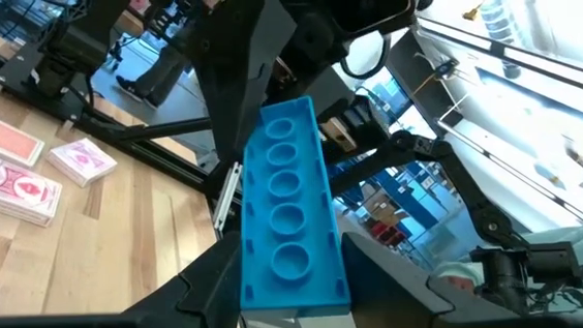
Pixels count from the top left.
[request] Width across the blue block, please. Use millimeters. Reply in plain English.
[reply] The blue block has a width of 32 millimeters.
